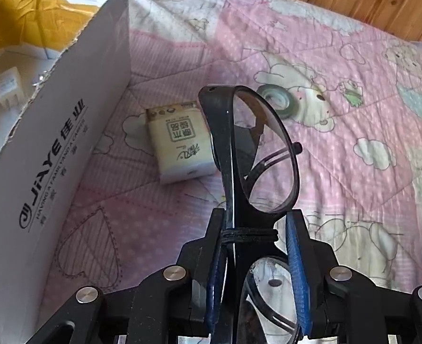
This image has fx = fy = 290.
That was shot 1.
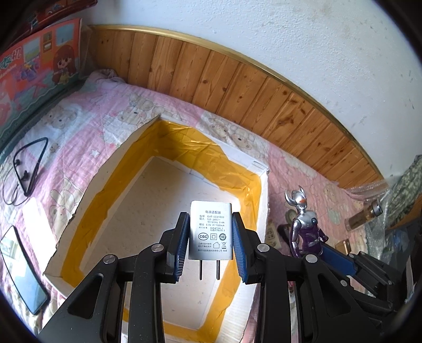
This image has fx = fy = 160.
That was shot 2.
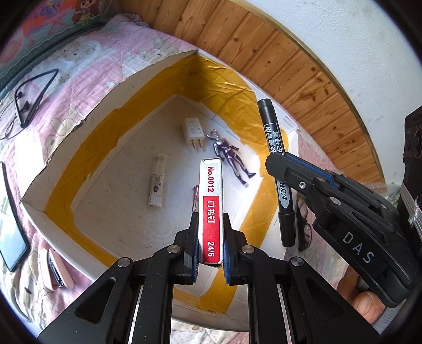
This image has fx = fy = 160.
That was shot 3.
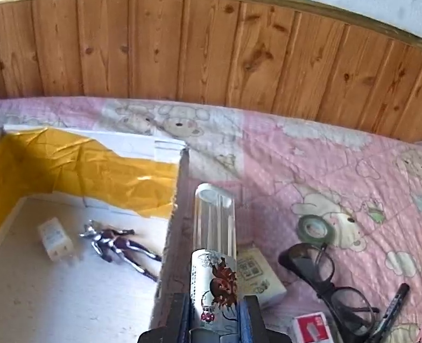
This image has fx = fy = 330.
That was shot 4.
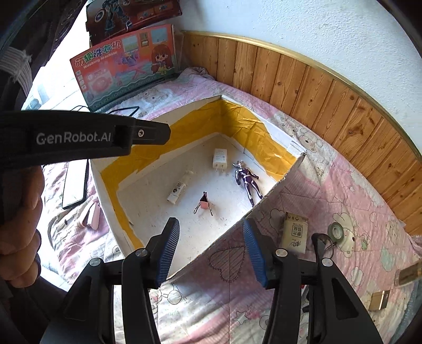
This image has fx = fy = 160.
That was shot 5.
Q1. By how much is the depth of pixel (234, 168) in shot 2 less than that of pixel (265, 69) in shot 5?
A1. 0.136 m

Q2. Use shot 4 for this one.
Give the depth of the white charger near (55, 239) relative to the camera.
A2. about 0.338 m

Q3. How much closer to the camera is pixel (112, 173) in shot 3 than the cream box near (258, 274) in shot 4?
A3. 0.125 m

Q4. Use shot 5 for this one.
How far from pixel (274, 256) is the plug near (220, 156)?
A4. about 0.292 m

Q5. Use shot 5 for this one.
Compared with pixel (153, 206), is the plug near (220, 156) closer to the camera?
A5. no

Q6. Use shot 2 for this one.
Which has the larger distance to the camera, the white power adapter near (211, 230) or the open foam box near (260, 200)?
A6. the open foam box

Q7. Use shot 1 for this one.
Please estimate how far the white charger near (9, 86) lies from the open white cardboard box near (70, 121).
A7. about 0.156 m

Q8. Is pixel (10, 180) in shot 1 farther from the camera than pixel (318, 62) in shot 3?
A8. no

